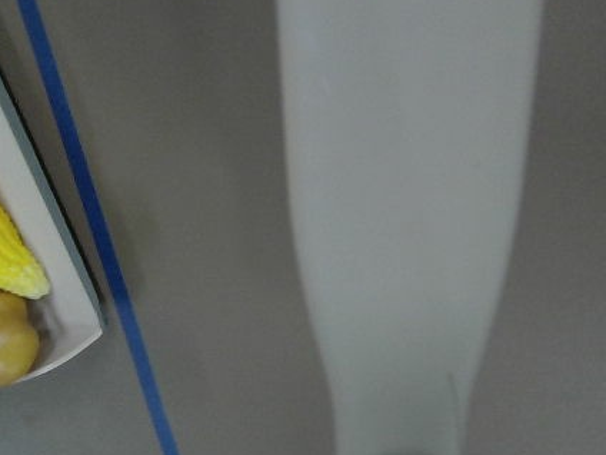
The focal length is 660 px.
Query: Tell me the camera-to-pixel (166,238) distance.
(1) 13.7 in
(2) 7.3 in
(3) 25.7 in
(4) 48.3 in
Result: (1)
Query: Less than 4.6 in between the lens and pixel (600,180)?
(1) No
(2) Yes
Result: (1)
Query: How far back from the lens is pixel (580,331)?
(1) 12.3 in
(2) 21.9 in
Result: (1)
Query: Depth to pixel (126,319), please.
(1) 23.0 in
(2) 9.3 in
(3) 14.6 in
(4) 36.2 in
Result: (3)
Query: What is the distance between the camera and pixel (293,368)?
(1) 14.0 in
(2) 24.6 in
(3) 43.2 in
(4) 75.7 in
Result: (1)
